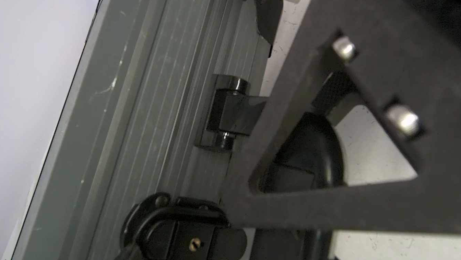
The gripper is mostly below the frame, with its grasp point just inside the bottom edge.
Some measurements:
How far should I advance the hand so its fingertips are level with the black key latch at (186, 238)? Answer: 11 mm
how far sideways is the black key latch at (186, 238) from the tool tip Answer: Left: 20 mm
